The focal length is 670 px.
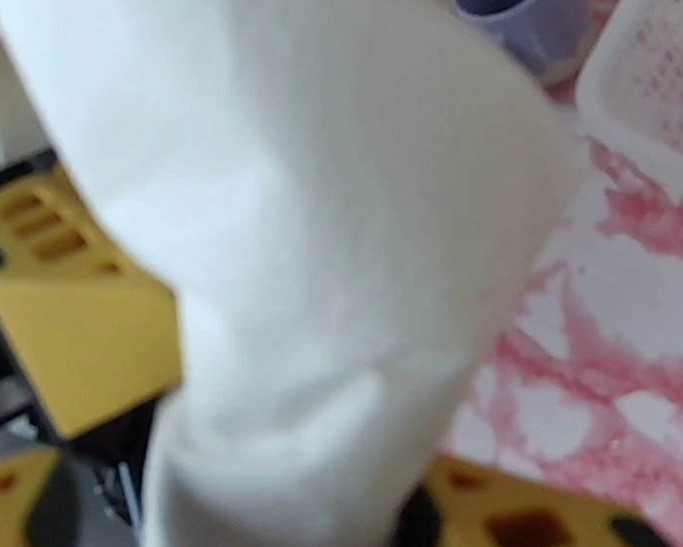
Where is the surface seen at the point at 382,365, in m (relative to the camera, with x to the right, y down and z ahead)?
(0.005, 0.010, 0.071)

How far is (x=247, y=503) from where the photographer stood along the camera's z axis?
0.082m

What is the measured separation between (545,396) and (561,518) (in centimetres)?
32.9

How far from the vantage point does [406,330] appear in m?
0.070

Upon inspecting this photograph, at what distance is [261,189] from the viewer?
0.209 ft

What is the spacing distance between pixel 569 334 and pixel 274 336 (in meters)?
0.355

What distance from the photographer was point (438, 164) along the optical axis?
2.55 inches

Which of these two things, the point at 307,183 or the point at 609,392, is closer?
the point at 307,183

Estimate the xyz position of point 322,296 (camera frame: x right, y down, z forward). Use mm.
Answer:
(-2, 2, 68)

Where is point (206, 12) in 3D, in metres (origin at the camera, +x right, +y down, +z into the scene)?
(-0.012, -0.024, 0.056)

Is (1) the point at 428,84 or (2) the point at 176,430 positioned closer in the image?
(1) the point at 428,84

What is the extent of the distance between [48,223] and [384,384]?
0.259 ft

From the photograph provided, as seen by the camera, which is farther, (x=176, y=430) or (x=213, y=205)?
(x=176, y=430)

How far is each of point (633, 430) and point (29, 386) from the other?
0.326 metres

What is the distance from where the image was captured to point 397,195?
65 mm

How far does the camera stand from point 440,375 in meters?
0.073

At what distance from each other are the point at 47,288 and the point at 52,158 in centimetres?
6.5

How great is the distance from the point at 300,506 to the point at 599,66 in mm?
315

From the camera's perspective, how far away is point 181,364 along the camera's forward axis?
0.101 meters

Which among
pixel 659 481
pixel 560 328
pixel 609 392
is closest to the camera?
pixel 659 481

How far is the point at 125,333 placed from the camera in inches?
3.94

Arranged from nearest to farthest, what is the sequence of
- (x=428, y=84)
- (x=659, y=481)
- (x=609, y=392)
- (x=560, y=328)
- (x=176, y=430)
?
1. (x=428, y=84)
2. (x=176, y=430)
3. (x=659, y=481)
4. (x=609, y=392)
5. (x=560, y=328)

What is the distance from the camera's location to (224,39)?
0.057 m
